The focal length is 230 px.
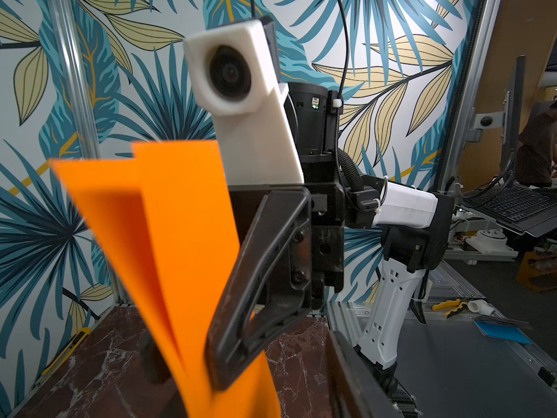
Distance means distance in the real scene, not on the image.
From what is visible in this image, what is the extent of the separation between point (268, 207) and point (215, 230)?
42mm

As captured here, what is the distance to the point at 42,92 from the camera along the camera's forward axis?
558 millimetres

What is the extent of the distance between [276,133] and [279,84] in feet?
0.08

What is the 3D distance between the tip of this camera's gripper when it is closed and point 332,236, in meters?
0.06

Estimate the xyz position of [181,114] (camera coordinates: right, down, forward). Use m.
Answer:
(-0.272, -0.249, 0.651)

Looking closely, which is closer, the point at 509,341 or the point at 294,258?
the point at 294,258

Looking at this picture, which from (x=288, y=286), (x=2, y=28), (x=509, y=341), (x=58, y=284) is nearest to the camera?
(x=288, y=286)

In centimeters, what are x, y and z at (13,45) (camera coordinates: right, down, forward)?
(-57.0, -32.8, 49.4)

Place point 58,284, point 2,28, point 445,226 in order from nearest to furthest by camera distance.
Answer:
point 445,226 → point 2,28 → point 58,284

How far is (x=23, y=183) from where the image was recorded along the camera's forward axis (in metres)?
0.53

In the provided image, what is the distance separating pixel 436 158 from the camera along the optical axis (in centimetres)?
68.3

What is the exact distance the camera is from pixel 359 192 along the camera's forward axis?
0.833ft

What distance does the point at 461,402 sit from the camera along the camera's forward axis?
545 mm

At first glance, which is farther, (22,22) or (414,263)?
(22,22)

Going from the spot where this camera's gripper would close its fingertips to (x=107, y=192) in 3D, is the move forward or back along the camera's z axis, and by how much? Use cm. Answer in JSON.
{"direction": "back", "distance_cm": 4.9}

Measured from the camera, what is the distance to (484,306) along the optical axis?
2.580 ft

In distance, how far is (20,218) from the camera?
525 millimetres

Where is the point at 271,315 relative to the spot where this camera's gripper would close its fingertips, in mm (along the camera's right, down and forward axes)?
(-3, -3, 14)

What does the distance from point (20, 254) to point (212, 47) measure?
0.73 metres

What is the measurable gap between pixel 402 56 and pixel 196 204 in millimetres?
729

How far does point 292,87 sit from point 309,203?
0.11 meters

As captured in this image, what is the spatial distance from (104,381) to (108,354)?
8.1 centimetres

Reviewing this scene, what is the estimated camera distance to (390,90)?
62.3cm

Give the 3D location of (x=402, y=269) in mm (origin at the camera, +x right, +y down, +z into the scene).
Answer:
(228, 105, 432)

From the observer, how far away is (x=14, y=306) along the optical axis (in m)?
0.52

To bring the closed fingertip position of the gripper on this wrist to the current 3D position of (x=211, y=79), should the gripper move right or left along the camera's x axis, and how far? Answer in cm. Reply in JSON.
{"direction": "left", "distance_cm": 3.0}
